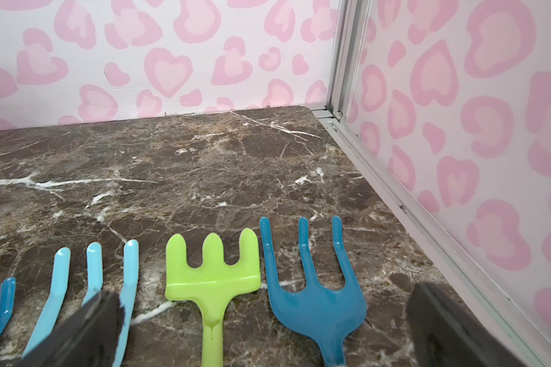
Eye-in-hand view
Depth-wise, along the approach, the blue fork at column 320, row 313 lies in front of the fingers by 73 mm.
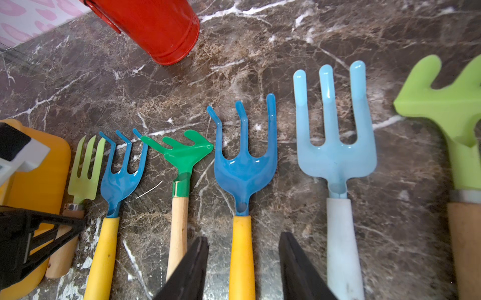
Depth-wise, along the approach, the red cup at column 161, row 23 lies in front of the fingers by 186 mm.
